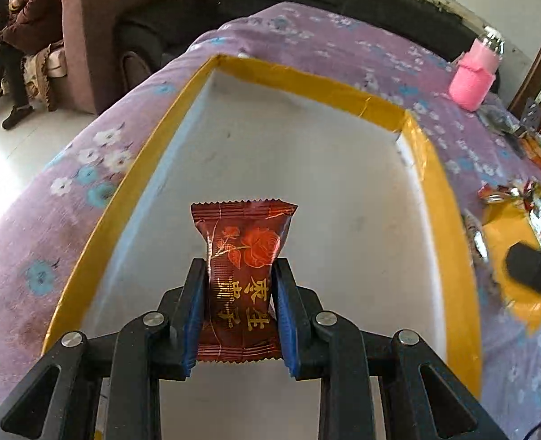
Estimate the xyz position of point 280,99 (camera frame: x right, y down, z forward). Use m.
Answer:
(0.012, -0.121, 0.261)

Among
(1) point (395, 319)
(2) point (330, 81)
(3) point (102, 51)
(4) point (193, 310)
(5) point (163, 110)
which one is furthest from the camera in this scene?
(3) point (102, 51)

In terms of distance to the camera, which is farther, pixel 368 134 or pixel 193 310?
pixel 368 134

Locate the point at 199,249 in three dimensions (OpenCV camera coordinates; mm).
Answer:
(-42, 18, 162)

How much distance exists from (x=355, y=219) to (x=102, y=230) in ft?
0.564

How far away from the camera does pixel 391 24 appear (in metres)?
1.095

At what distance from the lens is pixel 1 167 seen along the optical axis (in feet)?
2.917

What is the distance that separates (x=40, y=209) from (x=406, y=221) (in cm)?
28.8

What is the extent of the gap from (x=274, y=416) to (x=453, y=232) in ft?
0.581

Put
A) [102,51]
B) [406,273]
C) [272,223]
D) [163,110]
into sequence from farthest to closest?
1. [102,51]
2. [163,110]
3. [406,273]
4. [272,223]

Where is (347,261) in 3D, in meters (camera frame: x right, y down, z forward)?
(0.053, 0.029, 0.185)

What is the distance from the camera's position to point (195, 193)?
18.4 centimetres

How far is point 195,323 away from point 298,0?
1.580 meters

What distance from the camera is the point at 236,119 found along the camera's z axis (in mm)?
237

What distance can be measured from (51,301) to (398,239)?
24.7 cm

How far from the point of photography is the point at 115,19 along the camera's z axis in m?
0.860

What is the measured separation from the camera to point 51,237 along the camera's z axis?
13.8cm

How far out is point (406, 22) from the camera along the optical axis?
42.04 inches

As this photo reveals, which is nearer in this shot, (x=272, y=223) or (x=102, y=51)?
(x=272, y=223)

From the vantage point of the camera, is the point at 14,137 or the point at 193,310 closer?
the point at 193,310

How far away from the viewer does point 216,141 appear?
0.712 ft

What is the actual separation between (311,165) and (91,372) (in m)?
0.209

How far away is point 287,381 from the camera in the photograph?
0.132 metres
